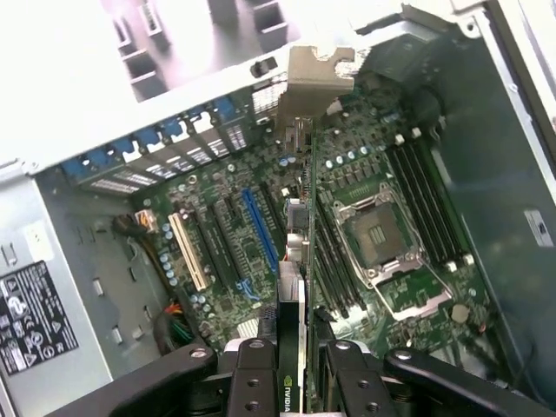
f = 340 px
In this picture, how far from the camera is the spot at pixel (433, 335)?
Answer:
37.4 cm.
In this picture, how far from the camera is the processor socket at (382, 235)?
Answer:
37.6 cm.
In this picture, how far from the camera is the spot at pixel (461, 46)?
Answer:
25.5 cm.
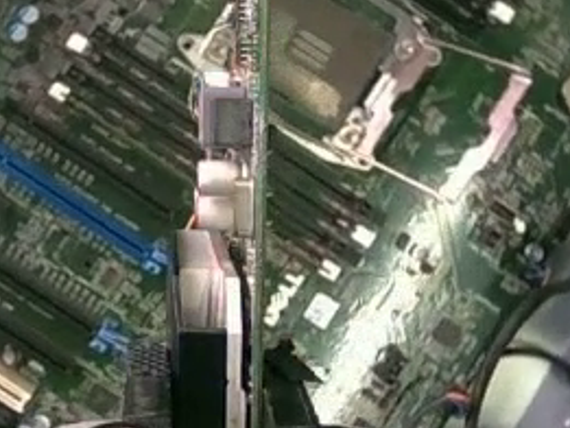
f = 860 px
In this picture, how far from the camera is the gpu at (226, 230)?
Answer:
15.2 cm.
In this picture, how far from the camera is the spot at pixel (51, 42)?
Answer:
36.8 cm.
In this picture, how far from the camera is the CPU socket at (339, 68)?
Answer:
38.5 cm.
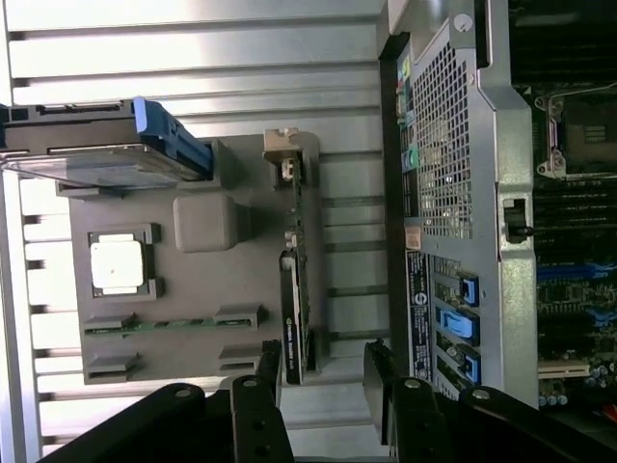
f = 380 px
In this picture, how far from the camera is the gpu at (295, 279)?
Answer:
25.5 cm.
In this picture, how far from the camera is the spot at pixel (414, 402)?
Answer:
9.3 cm.
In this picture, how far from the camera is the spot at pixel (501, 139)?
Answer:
16.7 cm.
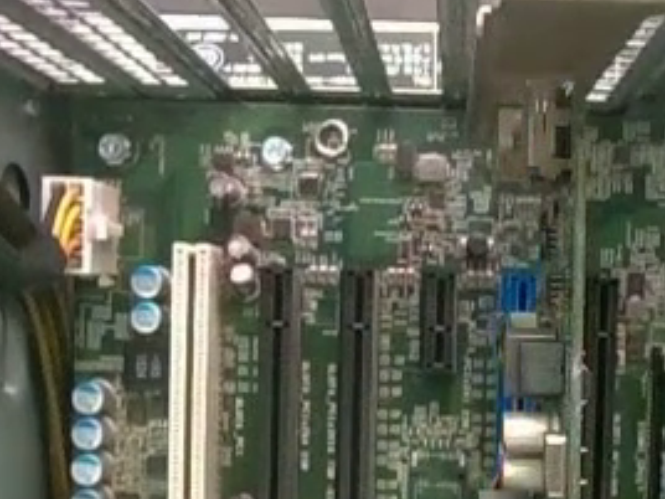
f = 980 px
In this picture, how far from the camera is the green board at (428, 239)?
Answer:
25.5 cm.
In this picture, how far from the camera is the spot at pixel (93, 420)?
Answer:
25.4 cm.
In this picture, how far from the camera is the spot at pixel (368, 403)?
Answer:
25.2 cm.
